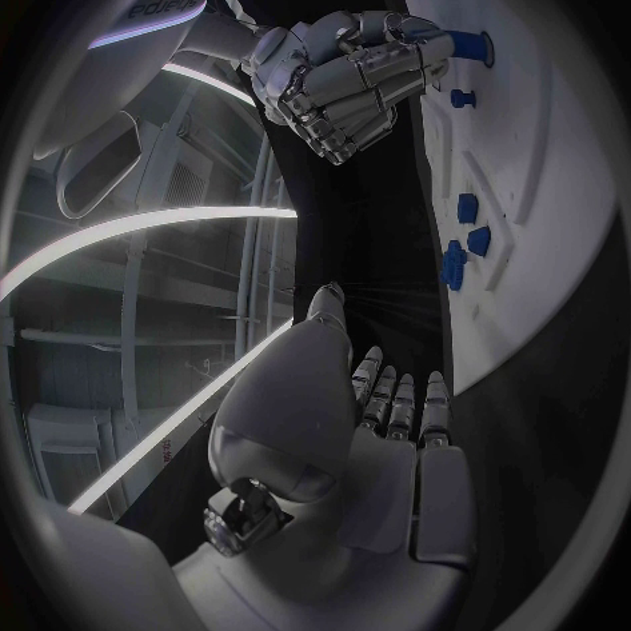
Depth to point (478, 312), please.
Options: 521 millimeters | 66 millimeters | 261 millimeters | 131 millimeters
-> 131 millimeters
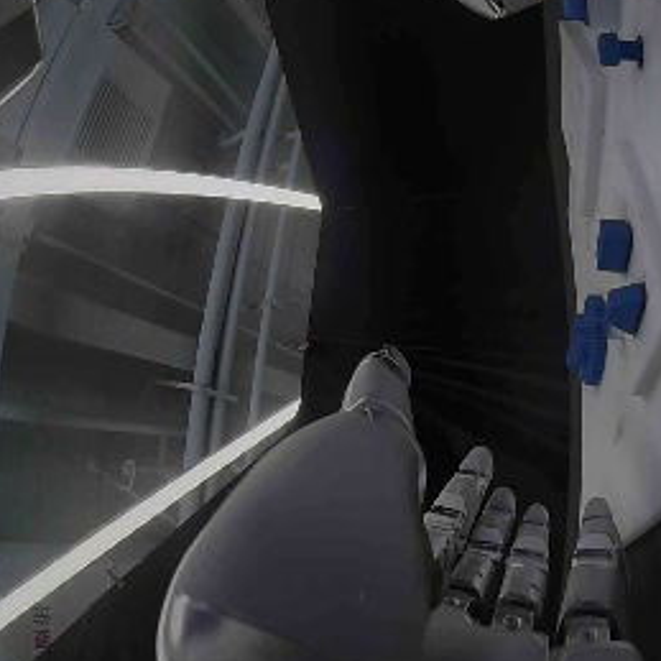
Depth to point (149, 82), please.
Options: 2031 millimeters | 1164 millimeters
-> 2031 millimeters
